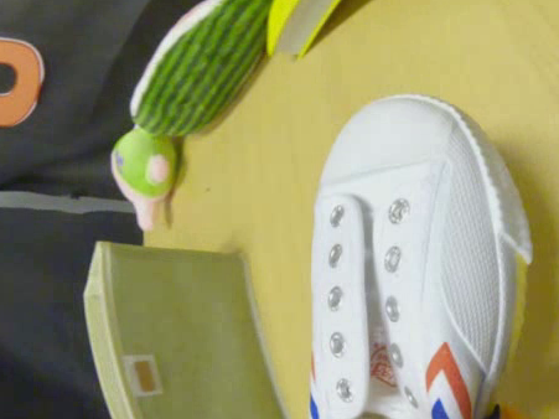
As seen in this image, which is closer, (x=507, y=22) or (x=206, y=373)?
(x=507, y=22)

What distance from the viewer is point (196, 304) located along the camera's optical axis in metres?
0.40

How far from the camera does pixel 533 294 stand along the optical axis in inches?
7.52

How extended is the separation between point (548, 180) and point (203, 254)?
0.34 meters

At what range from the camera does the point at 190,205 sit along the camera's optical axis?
64.9 centimetres

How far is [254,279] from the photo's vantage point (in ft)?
1.46

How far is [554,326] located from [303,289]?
232 millimetres

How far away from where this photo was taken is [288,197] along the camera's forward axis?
413 millimetres

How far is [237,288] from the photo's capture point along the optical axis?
1.420 ft

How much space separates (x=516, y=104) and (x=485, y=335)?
0.20m

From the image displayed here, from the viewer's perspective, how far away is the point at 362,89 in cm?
35.1

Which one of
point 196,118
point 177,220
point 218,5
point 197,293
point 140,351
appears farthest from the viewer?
point 177,220

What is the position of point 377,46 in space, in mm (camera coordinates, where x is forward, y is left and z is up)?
(350, -75, 177)

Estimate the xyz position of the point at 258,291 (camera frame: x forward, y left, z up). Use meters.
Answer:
(0.437, 0.026, -0.099)

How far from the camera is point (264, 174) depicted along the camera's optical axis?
1.516 ft

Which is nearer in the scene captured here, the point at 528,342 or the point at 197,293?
the point at 528,342

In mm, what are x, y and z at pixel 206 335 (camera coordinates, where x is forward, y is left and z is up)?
(382, 80, -133)

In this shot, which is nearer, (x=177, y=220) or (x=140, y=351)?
(x=140, y=351)

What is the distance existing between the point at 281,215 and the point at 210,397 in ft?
0.70

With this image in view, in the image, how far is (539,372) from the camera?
177mm

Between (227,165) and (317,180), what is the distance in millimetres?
209

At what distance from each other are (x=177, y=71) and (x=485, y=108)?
38.8cm

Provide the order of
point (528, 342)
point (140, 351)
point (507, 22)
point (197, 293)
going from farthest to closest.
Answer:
point (197, 293) → point (140, 351) → point (507, 22) → point (528, 342)
